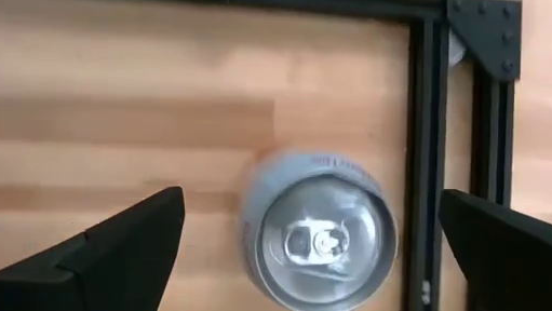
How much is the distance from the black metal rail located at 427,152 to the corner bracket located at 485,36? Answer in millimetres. 96 millimetres
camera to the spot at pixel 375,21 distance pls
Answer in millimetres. 260 millimetres
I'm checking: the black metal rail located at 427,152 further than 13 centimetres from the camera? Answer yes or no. yes
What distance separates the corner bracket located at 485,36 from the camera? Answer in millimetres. 248 millimetres
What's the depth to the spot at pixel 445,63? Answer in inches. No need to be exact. 10 inches
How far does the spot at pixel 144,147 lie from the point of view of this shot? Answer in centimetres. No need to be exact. 24 centimetres
